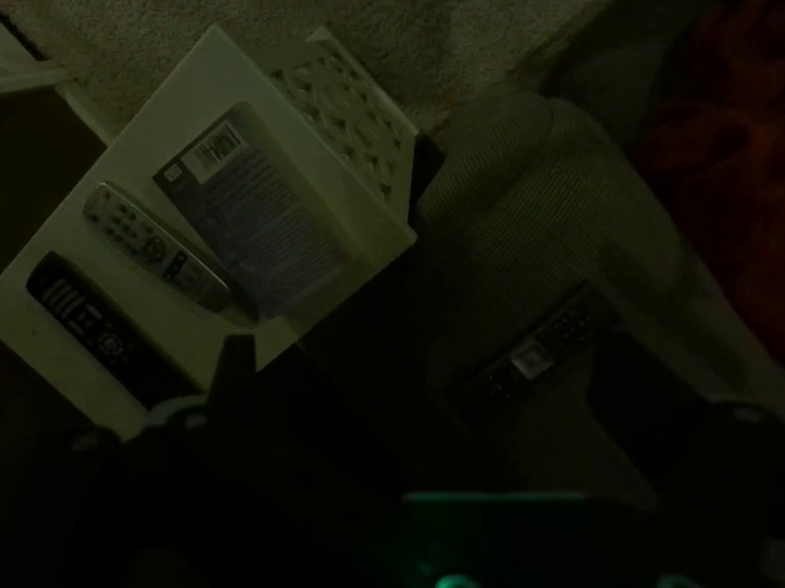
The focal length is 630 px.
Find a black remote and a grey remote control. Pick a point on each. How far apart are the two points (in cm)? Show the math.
Black remote: at (89, 317), depth ≈ 62.5 cm
Grey remote control: at (143, 240), depth ≈ 59.0 cm
Difference across the image ≈ 9.7 cm
Depth difference = 62.5 - 59.0 = 3.5 cm
Total distance = sqrt(difference across the image^2 + depth difference^2) = sqrt(9.7^2 + 3.5^2) = 10.3 cm
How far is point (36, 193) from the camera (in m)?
1.034
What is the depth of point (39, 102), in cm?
122.0
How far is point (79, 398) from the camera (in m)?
0.686
